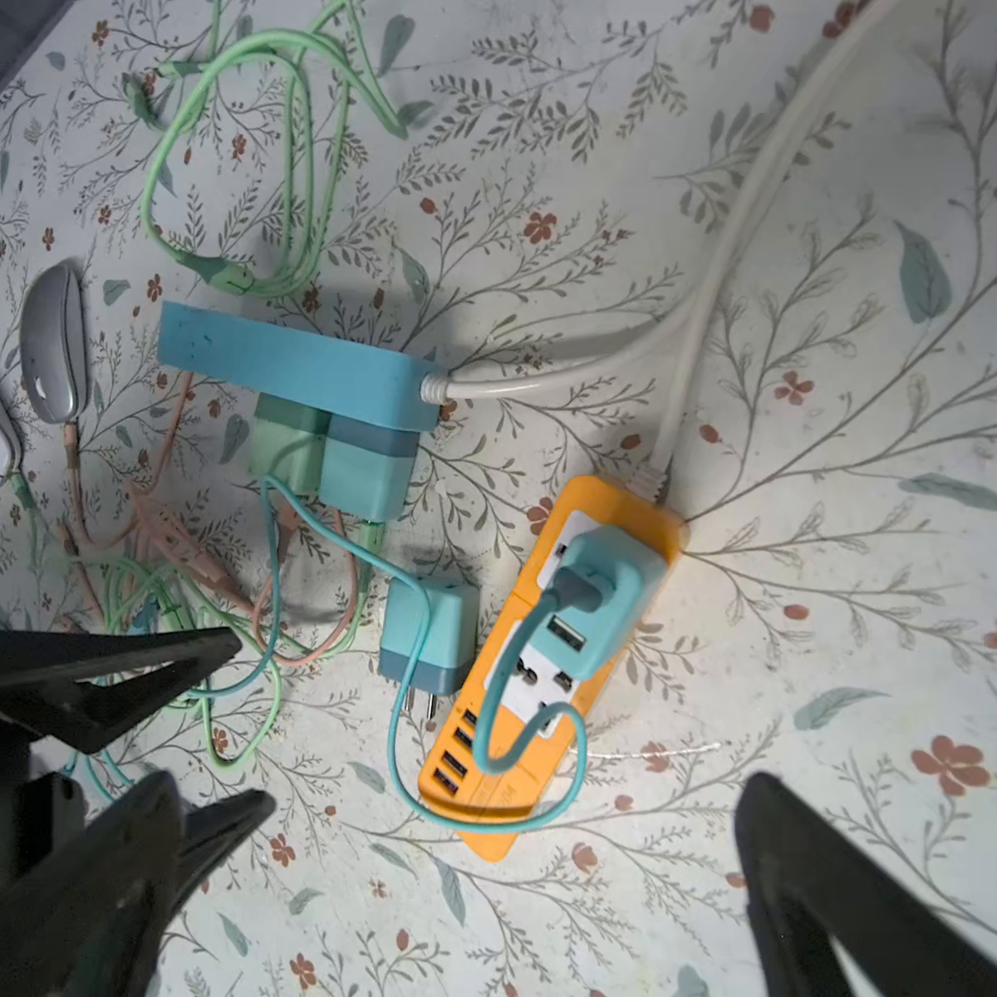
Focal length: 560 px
Distance between end-effector fingertips and the grey mouse? Roughly is fine.
=> 448 mm in a straight line.
For a student exercise: find the displacement, in the gripper frame, from the fingertips to the blue power strip. Roughly is fine.
=> To get to the blue power strip: 81 mm left, 21 mm up and 193 mm forward.
